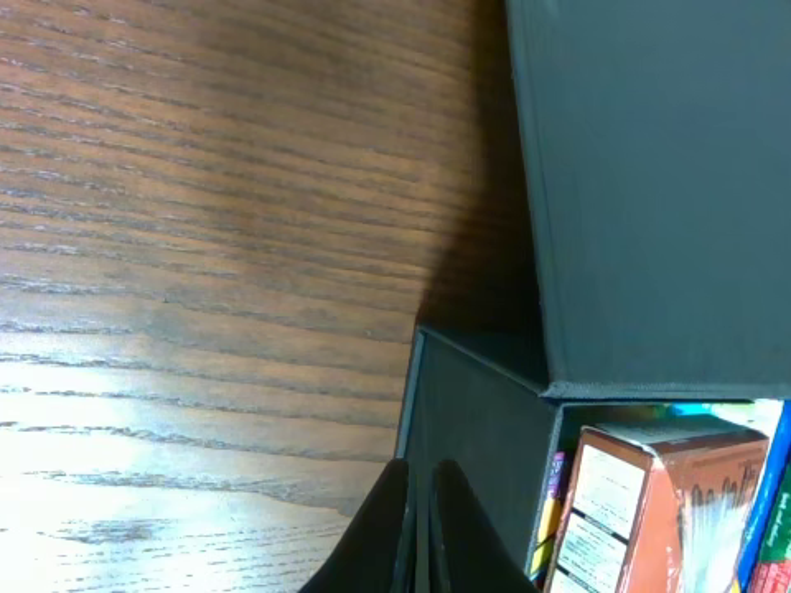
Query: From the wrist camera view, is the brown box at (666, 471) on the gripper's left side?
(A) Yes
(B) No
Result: B
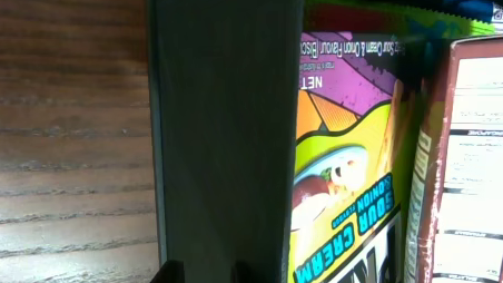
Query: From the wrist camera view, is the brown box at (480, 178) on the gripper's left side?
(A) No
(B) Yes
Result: A
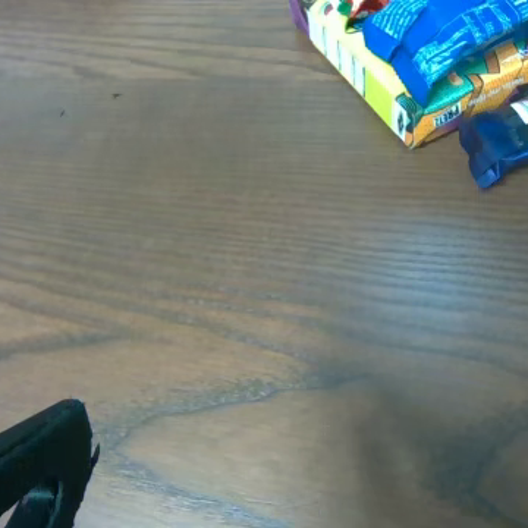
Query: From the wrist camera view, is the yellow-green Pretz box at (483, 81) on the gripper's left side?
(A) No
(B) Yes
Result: A
